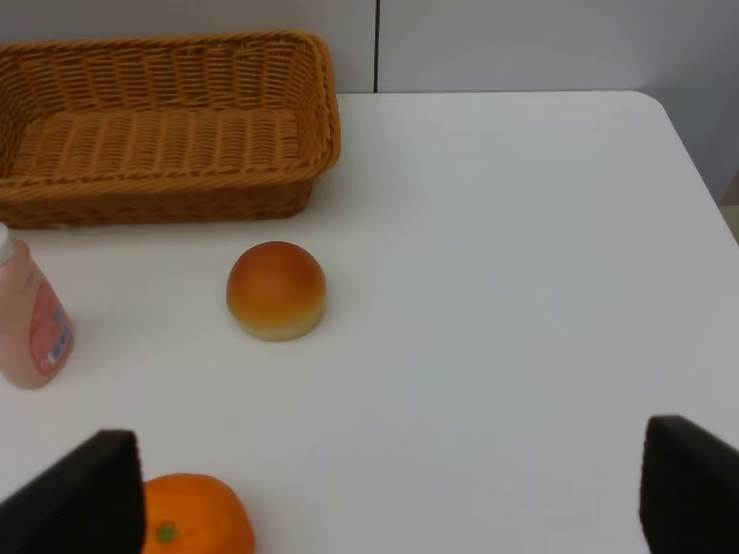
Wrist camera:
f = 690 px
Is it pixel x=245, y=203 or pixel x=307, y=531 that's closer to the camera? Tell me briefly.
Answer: Pixel x=307, y=531 is closer.
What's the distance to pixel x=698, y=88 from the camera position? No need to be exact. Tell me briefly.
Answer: Depth: 66 cm.
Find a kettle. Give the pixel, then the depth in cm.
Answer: I can't find the kettle in this picture.
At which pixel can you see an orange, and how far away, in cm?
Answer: x=191, y=513, 33 cm
